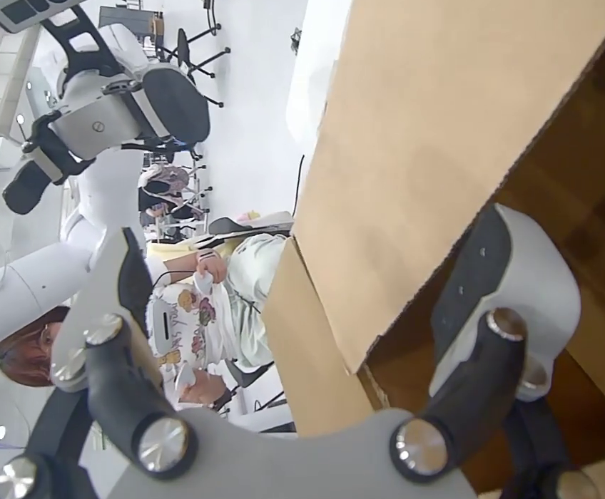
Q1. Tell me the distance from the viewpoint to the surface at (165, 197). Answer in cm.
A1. About 383.2cm.

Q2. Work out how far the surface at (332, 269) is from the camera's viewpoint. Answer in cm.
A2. About 21.2cm.

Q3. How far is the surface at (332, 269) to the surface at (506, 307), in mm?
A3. About 138mm.

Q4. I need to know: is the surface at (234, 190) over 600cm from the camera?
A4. No.

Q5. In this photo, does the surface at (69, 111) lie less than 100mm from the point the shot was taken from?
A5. No.

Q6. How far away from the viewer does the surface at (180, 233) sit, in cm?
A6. About 389.8cm.

